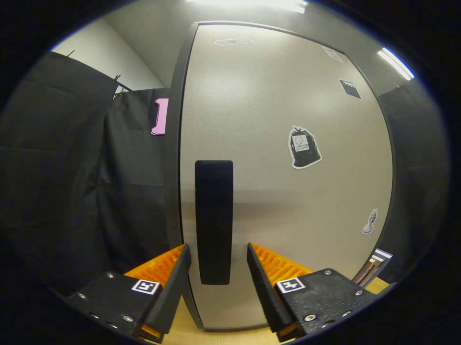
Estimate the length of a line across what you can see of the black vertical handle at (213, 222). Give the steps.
Actual size ~ 3.3 cm
Opposite edges: (196, 222), (232, 222)
Size in pixels = 232 - 196 = 36 px
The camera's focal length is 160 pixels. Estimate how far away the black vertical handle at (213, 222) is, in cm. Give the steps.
Distance = focal length * actual size / size in pixels = 160 * 3.3 / 36 = 14.7 cm
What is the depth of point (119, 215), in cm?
73.9
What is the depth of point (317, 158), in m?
0.150
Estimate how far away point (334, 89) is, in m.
0.142
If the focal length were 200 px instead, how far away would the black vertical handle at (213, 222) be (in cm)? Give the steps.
Distance = focal length * actual size / size in pixels = 200 * 3.3 / 36 = 18.3 cm
